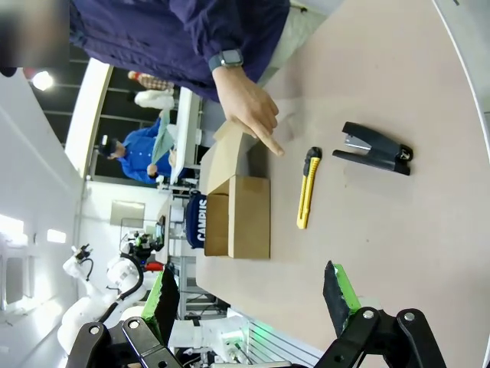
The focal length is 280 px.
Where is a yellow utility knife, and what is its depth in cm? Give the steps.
Position in the image: (308, 187)
Edges: (298, 227), (315, 146)
Size in pixels = sqrt((315 - 298)^2 + (227 - 146)^2) = 83 px
Physical size: about 14.7 cm
Distance = focal length * physical size / size in pixels = 280 * 14.7 / 83 = 49.6 cm
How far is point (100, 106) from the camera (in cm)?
610.2
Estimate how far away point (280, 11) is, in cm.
63.1
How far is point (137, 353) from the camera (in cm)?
8.7
